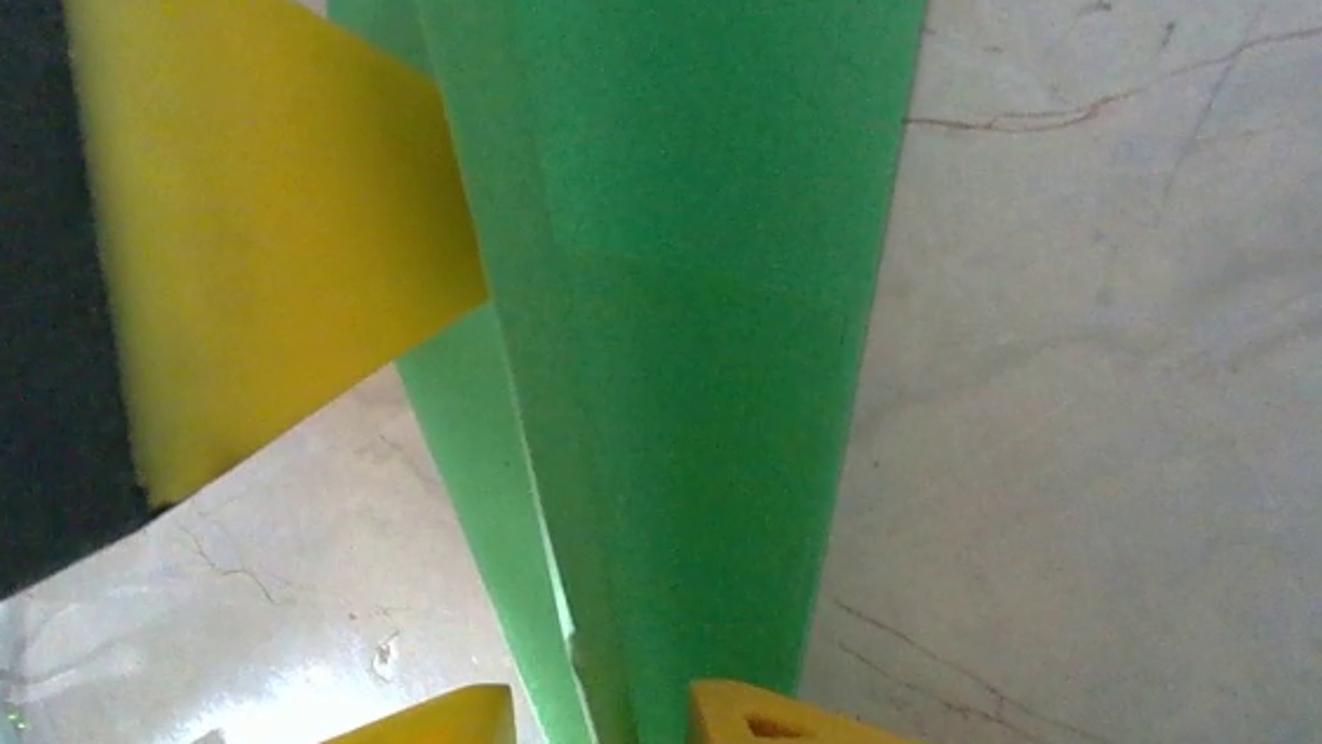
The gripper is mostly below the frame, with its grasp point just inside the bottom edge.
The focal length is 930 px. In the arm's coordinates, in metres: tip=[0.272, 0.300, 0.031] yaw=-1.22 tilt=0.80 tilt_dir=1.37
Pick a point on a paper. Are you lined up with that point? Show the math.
Paper: pixel (689, 172)
Spot straight below the gripper: (636, 713)
Offset right in the picture ≈ 0.003 m
Offset up in the picture ≈ 0.057 m
Picture right, in the arm's axes = (cos(yaw), sin(yaw)) = (cos(-1.22), sin(-1.22)) = (0.344, -0.939)
Picture up, in the arm's axes = (-sin(yaw), cos(yaw)) = (0.939, 0.344)
Move = offset right × picture right + offset up × picture up = 0.003 × (0.344, -0.939) + 0.057 × (0.939, 0.344) = (0.055, 0.017) m
New position = tip + move = (0.272, 0.300) + (0.055, 0.017) = (0.327, 0.317) m
Distance to move = √(0.055² + 0.017²) = 0.058 m
Lined up (within 0.02 m)? 0.058 ≥ 0.02, so no
